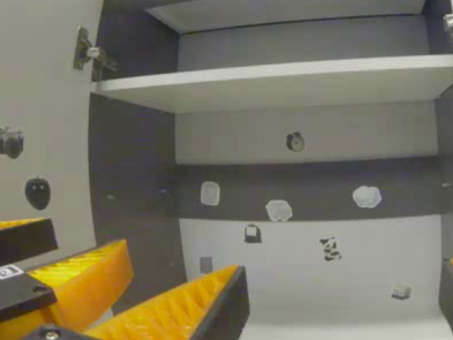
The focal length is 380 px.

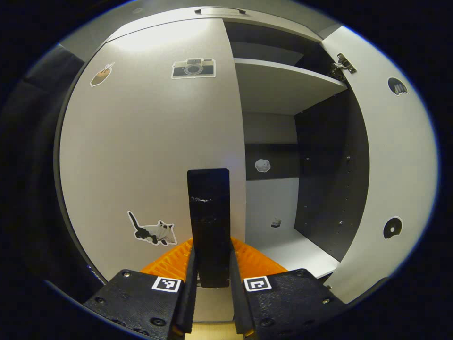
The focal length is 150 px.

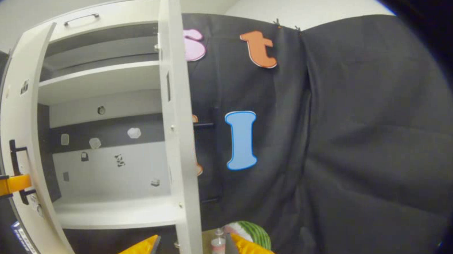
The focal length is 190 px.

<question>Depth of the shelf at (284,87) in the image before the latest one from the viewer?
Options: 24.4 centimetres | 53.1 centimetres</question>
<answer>24.4 centimetres</answer>
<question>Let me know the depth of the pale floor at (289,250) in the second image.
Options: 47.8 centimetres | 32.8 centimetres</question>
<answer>32.8 centimetres</answer>
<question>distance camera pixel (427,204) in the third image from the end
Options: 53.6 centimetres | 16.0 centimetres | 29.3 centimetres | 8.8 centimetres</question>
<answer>53.6 centimetres</answer>
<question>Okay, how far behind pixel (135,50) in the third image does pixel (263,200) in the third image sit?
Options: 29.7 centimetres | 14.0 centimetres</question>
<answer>29.7 centimetres</answer>
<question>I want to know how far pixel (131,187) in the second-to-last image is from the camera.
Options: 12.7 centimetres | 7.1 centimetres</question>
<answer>12.7 centimetres</answer>
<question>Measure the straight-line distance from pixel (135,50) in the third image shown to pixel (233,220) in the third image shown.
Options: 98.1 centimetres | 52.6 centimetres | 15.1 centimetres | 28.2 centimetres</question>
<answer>98.1 centimetres</answer>
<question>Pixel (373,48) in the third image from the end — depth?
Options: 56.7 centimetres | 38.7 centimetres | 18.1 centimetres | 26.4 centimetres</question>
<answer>56.7 centimetres</answer>
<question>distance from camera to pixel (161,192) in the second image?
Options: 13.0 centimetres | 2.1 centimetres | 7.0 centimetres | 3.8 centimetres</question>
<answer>13.0 centimetres</answer>
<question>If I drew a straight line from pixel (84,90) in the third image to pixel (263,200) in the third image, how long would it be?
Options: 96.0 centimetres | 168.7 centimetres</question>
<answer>96.0 centimetres</answer>
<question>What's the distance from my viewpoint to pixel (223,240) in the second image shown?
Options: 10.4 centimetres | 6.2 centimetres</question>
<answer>10.4 centimetres</answer>
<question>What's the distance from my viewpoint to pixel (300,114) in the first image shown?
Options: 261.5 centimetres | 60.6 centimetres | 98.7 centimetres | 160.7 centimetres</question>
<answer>60.6 centimetres</answer>
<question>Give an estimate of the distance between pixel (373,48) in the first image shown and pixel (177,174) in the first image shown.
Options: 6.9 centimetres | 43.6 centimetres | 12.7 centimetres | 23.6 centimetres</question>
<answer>43.6 centimetres</answer>
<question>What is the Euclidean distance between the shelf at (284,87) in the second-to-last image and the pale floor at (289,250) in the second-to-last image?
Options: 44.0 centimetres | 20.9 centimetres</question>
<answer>44.0 centimetres</answer>
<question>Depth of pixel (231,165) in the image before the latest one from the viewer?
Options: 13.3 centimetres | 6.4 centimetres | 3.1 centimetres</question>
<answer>13.3 centimetres</answer>
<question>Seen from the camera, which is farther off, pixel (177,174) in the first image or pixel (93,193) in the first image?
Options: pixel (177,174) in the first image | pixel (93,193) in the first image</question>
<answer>pixel (177,174) in the first image</answer>
